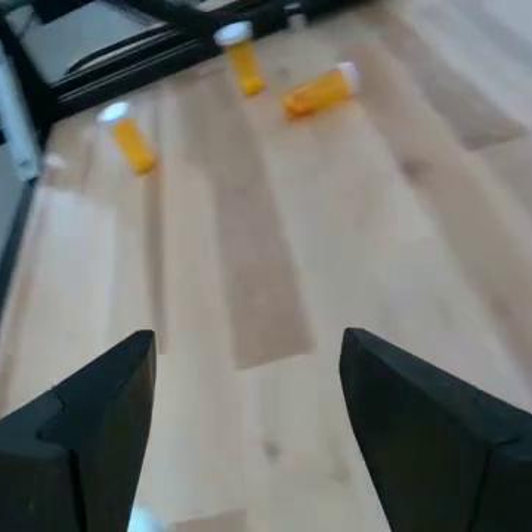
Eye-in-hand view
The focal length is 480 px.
**Question:** Could you work out how far sideways the hand must move to line up with the small orange medicine bottle near column 116, row 118? Answer in a sentence.
**Answer:** Measured left/right from the fingertips, the small orange medicine bottle near column 116, row 118 sits 8.7 cm to the left.

**Question:** Tell me the up/down offset of the small orange medicine bottle near column 116, row 118 relative to the end effector's line of sight in the wrist image. Answer in a sentence.
**Answer:** On the wrist cam picture, the small orange medicine bottle near column 116, row 118 is away from where the fingers aim, vertically, by 3.2 cm up.

**Question:** Is the white cap near column 234, row 34 inside 55 cm of the manipulator's finger tips?
**Answer:** yep

